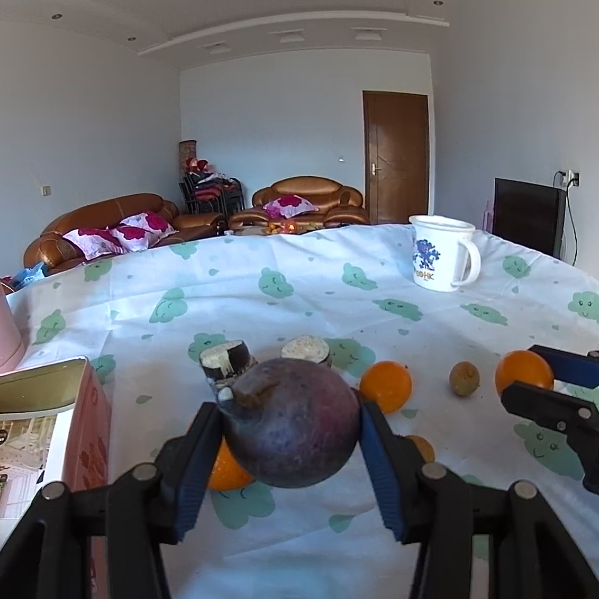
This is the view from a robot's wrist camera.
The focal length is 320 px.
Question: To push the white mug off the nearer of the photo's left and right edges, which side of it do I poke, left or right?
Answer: left

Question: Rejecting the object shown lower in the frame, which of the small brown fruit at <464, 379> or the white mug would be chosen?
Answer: the white mug

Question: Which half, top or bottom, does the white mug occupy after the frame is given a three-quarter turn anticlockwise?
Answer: bottom

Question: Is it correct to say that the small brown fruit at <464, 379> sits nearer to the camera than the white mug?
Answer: yes

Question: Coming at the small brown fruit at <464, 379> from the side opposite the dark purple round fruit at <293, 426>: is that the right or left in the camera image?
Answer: right

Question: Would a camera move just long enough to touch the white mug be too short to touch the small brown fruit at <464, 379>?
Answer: no

